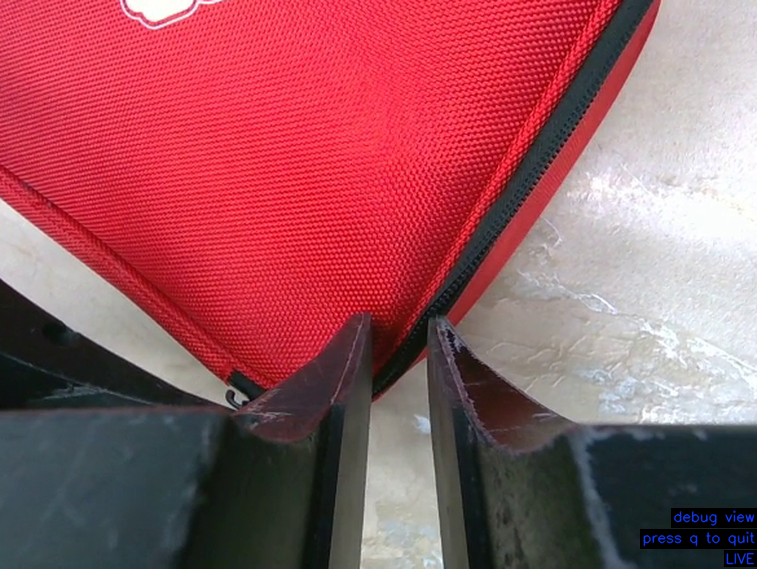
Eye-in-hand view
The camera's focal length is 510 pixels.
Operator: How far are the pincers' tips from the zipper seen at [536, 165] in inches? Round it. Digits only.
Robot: 2
